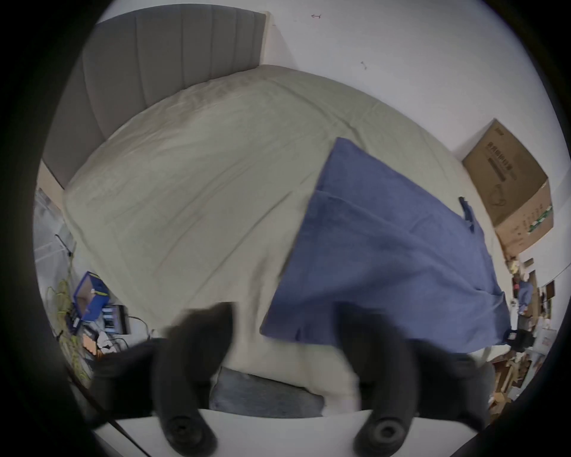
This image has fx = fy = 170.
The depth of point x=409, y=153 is thirty-eight centimetres.
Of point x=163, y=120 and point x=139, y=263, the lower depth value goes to point x=139, y=263.
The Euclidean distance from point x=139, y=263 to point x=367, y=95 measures one hundred eleven centimetres.
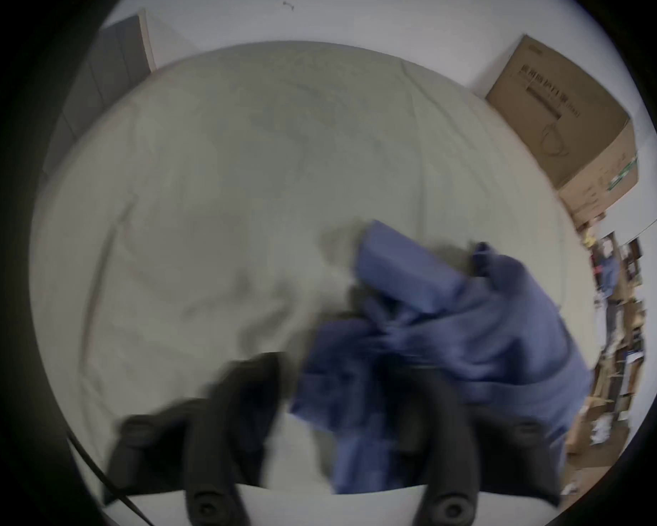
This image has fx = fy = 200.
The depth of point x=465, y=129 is twenty-six centimetres.
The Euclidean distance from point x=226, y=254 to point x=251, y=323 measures five centimetres.
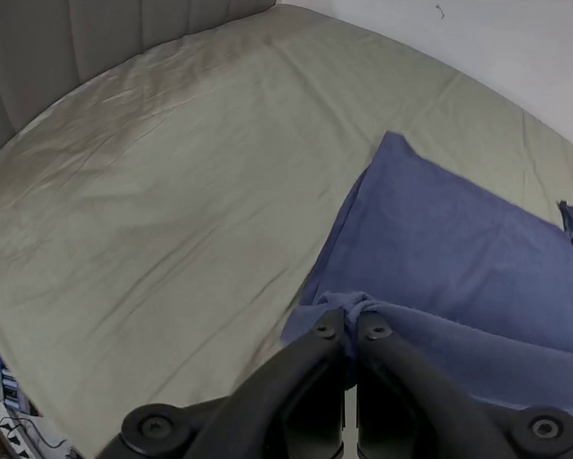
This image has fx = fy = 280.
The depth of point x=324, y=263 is twenty-nine centimetres.
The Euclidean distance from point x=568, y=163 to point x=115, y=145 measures one hundred thirteen centimetres.
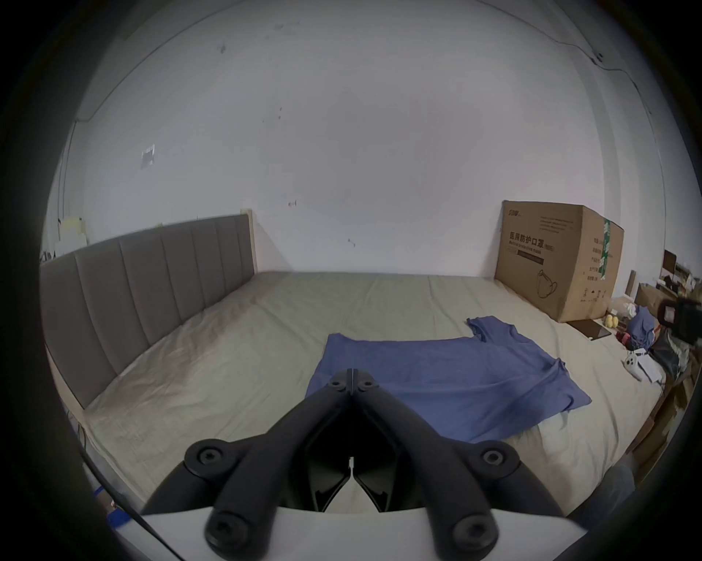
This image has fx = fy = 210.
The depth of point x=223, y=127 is ninety-one centimetres.
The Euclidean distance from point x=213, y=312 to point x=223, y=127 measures one hundred sixteen centimetres.
